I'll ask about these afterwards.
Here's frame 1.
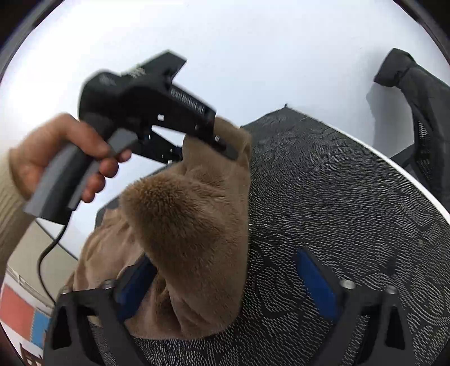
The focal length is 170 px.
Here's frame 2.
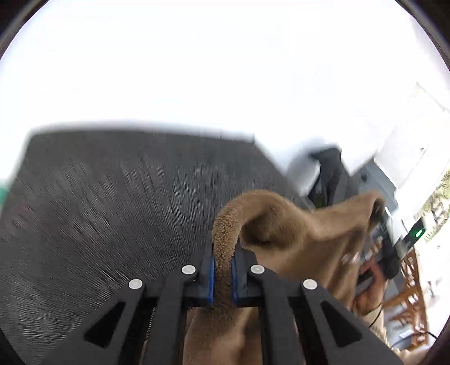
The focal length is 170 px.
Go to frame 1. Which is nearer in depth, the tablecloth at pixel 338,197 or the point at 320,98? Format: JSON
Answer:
{"result": "tablecloth at pixel 338,197"}
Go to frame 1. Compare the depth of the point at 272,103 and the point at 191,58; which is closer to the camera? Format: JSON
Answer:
{"result": "point at 191,58"}
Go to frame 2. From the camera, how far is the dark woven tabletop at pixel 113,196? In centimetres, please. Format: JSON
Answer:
{"result_cm": 25.8}
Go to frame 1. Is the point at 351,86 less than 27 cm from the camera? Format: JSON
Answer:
{"result": false}
